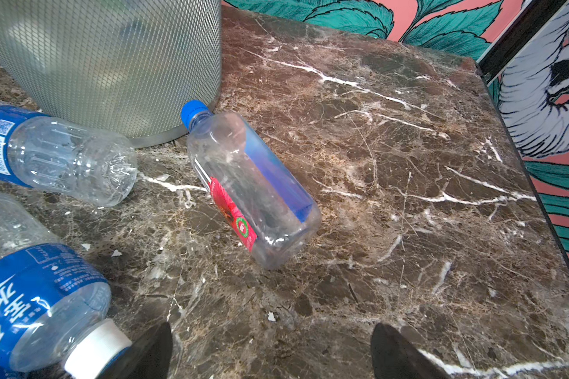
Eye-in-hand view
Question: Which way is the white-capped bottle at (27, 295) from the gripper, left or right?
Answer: I'm going with left.

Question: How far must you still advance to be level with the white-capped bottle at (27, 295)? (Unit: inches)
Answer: About 1.6 inches, forward only.

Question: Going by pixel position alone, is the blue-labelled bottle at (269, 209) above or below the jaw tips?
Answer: In the picture, the blue-labelled bottle at (269, 209) is above the jaw tips.

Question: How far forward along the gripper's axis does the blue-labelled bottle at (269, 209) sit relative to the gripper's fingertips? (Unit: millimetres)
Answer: About 99 millimetres, forward only.

